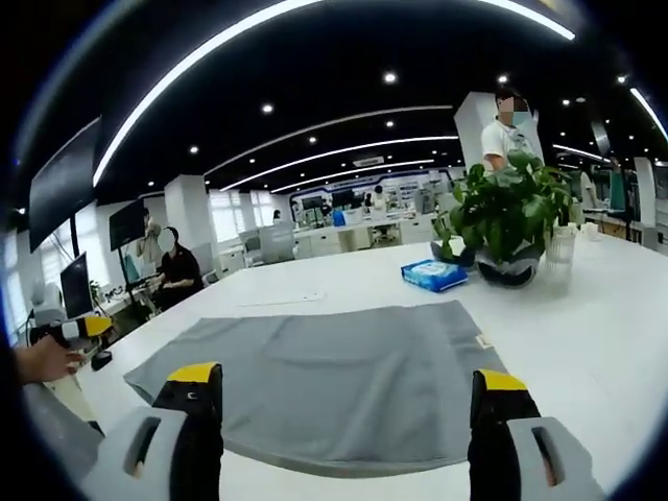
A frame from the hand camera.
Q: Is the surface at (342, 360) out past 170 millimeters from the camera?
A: yes
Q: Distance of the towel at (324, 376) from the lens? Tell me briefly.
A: The towel at (324, 376) sits 285 millimeters from the camera.
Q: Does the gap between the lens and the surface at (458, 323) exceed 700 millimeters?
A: no
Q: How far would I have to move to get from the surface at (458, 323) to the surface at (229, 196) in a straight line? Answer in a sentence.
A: Between the surface at (458, 323) and the surface at (229, 196), the distance is 6514 millimeters.
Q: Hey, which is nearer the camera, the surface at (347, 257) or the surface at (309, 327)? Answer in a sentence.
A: Between the surface at (309, 327) and the surface at (347, 257), the nearer to the camera turns out to be the surface at (309, 327).
